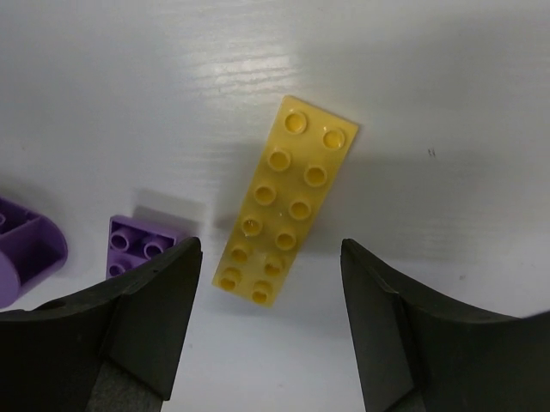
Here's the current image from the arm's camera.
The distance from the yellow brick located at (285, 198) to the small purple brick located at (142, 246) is 68 millimeters.
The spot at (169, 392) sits 113 millimeters from the camera.
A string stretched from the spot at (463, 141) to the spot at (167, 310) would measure 129 millimeters.
